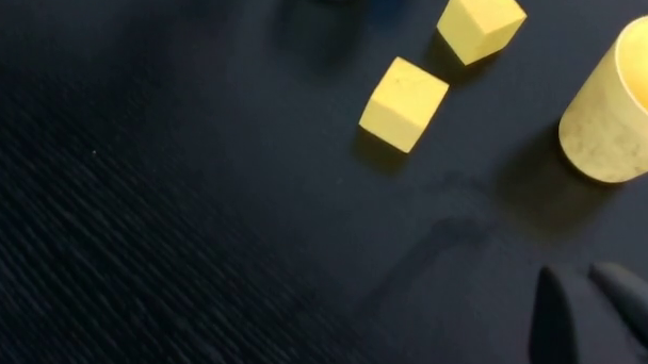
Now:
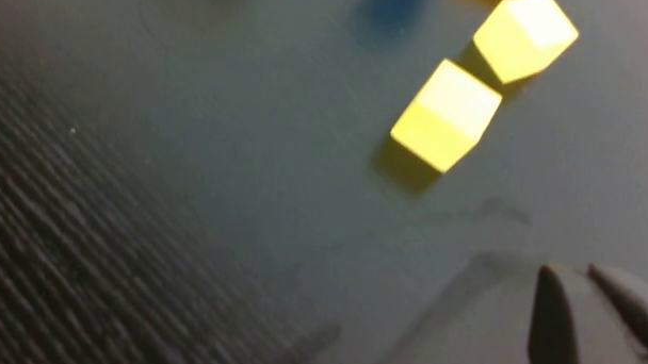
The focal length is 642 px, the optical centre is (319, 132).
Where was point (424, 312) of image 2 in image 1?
[389, 273]
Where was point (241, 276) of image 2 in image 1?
[233, 256]
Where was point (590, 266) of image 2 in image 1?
[543, 222]
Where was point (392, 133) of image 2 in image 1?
[360, 124]
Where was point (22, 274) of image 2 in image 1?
[64, 268]
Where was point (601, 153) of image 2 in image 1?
[559, 119]
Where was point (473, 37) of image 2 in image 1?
[437, 26]
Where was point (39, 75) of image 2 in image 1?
[64, 109]
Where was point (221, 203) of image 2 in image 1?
[214, 199]
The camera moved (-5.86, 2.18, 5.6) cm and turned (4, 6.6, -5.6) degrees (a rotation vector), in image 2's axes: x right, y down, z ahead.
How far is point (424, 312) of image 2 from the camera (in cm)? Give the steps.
In image 1: (389, 273)
Lens distortion: small
With the camera's turn undone = (389, 273) rotated by (-4, -6.6, 5.6) degrees = (299, 323)
Disparity in x = 299 - 424 = -125 px
Pixels from centre = 299 - 319 = -20 px
Depth = (focal length * move right - pixels from centre * move ahead) / disparity = (642 * (-5.86) - (-20) * 5.6) / (-125) = (-3762.12 - (-112)) / (-125) = -3650.12 / (-125) = 29.2 cm
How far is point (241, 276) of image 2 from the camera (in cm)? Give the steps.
In image 1: (233, 256)
Lens distortion: small
With the camera's turn undone = (233, 256) rotated by (-4, -6.6, 5.6) degrees = (140, 294)
Disparity in x = 140 - 241 = -101 px
Pixels from centre = 140 - 319 = -179 px
Depth = (focal length * move right - pixels from centre * move ahead) / disparity = (642 * (-5.86) - (-179) * 5.6) / (-101) = (-3762.12 - (-1002.4)) / (-101) = -2759.72 / (-101) = 27.3 cm
